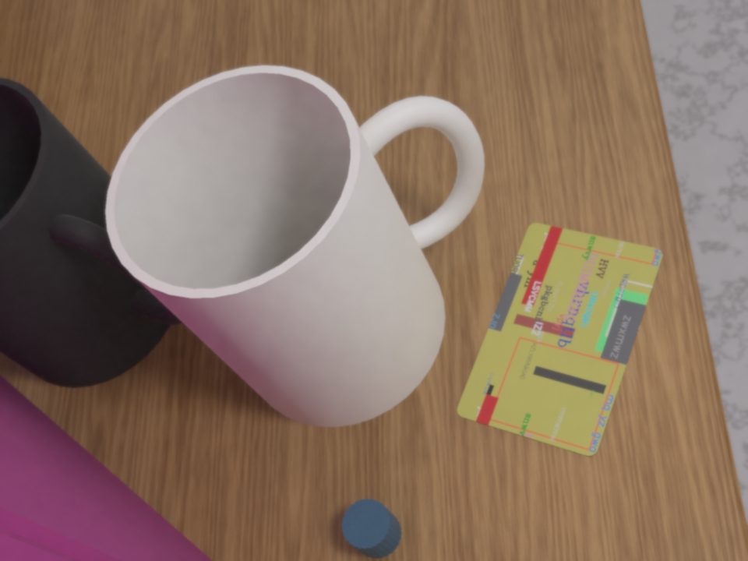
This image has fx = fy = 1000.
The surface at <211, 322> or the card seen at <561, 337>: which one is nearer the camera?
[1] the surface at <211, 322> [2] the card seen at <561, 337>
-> [1] the surface at <211, 322>
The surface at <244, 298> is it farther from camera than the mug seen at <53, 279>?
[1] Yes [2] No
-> [2] No
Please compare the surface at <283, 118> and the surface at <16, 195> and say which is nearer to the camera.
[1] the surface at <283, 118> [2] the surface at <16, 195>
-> [1] the surface at <283, 118>
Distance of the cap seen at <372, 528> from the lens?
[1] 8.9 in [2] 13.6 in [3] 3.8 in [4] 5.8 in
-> [2] 13.6 in
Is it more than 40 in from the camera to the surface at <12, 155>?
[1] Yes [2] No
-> [2] No
